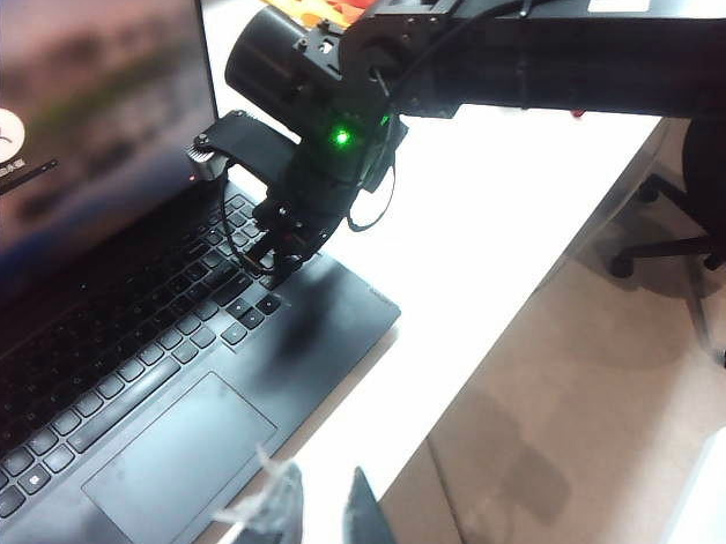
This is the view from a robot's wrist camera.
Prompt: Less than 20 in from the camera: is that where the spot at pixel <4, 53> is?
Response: yes

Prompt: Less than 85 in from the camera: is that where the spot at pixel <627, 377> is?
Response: yes

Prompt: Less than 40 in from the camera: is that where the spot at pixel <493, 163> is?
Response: yes

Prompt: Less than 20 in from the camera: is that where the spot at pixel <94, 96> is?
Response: yes

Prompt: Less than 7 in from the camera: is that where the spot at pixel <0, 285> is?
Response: no

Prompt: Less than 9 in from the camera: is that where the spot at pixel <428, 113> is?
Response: no

